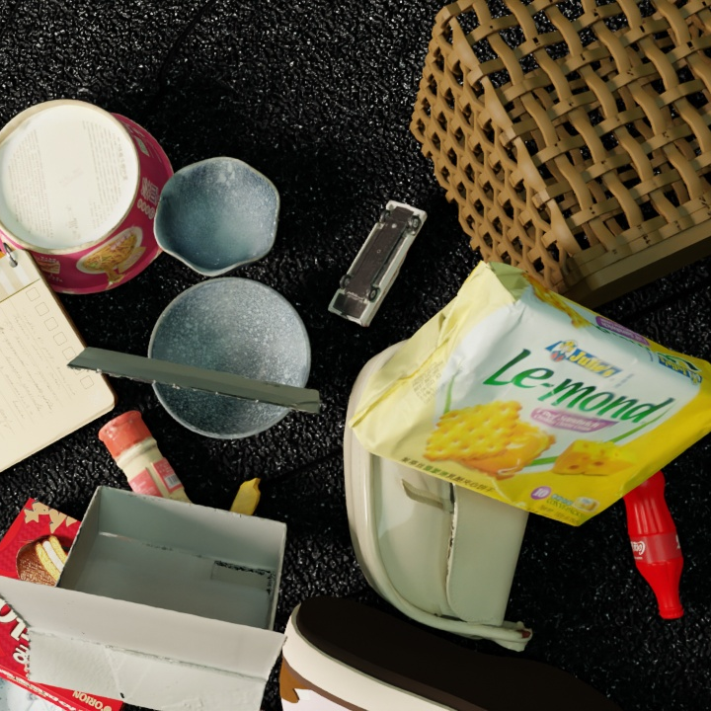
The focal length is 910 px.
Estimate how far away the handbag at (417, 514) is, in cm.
72.0
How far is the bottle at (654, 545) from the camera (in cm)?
73.6
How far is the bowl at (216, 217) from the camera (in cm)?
79.7
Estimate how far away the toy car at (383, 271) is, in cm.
79.0
